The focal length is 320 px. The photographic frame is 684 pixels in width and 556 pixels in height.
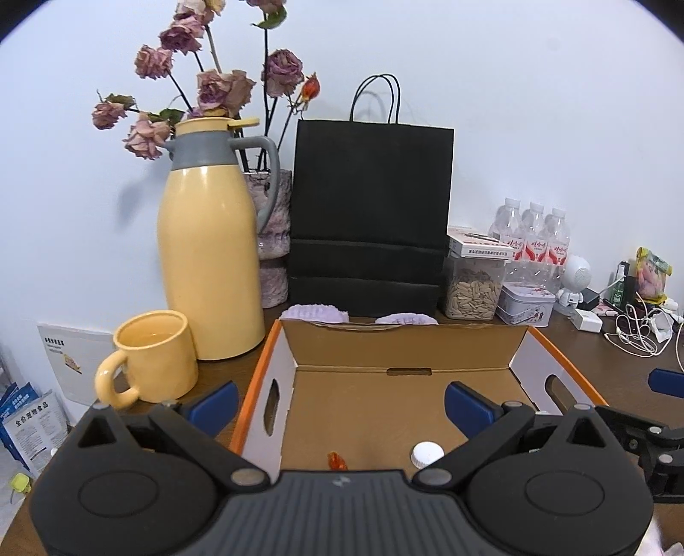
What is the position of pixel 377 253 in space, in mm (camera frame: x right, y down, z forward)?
(57, -89, 509)

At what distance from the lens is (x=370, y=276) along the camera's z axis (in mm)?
524

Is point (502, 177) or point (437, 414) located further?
point (502, 177)

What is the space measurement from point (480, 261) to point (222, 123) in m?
0.434

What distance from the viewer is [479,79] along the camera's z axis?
0.463m

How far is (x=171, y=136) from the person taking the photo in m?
0.374

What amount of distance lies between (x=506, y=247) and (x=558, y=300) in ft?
0.965

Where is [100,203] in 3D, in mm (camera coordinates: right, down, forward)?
(-592, -258, 579)

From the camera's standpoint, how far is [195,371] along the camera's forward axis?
355 mm

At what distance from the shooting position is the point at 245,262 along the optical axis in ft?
1.269

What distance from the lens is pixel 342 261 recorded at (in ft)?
1.700

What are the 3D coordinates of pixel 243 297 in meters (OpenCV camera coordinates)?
(-0.128, -0.015, 0.398)

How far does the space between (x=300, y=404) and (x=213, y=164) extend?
298 millimetres

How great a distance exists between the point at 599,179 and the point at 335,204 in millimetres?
634

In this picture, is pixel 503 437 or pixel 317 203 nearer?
pixel 503 437

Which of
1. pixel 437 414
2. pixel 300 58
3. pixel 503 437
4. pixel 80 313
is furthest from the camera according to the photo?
pixel 80 313

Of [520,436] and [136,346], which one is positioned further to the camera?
[136,346]

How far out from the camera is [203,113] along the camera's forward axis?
0.342 meters

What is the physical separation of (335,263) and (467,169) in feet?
1.063

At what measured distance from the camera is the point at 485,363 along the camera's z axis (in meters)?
0.393

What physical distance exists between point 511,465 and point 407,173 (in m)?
0.471

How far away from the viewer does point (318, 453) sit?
27.3 centimetres

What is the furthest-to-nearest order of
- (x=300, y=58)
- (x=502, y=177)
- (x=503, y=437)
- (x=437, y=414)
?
(x=502, y=177) → (x=300, y=58) → (x=437, y=414) → (x=503, y=437)
